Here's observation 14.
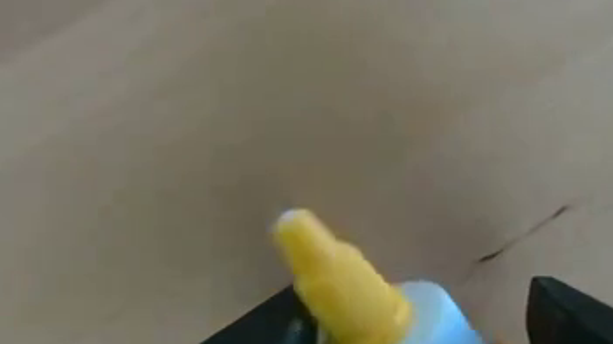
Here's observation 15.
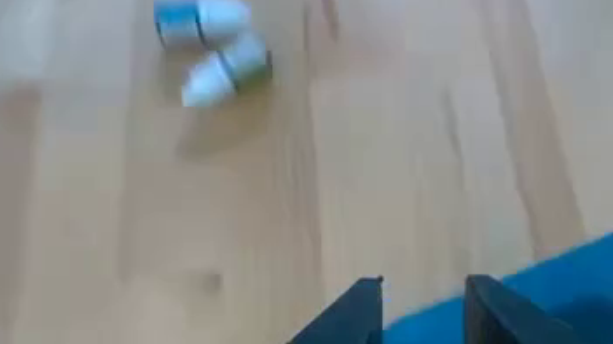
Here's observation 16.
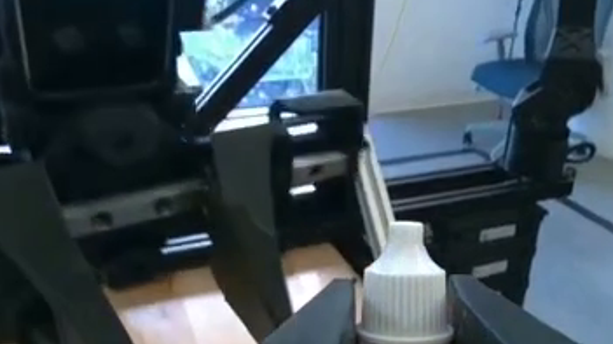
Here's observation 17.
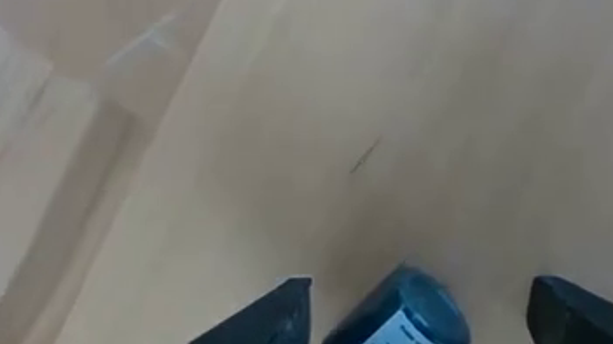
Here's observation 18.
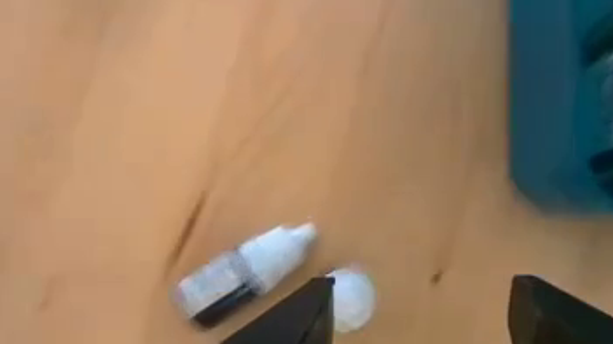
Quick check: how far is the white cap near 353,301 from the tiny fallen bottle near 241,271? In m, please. 0.040
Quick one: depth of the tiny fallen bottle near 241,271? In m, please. 0.184
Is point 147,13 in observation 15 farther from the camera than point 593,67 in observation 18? Yes
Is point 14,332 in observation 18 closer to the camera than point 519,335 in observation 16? No
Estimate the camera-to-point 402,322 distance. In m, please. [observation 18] 0.200
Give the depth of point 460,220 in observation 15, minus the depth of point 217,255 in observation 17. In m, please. 0.146
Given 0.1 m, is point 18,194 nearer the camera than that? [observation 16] No
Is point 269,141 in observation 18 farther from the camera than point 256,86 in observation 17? Yes
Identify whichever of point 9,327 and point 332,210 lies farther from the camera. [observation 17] point 9,327
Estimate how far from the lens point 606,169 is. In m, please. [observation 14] 0.113
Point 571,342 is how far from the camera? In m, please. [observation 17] 0.083
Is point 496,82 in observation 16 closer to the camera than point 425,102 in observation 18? No
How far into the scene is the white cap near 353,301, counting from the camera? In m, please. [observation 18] 0.194
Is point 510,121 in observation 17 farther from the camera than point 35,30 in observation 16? No
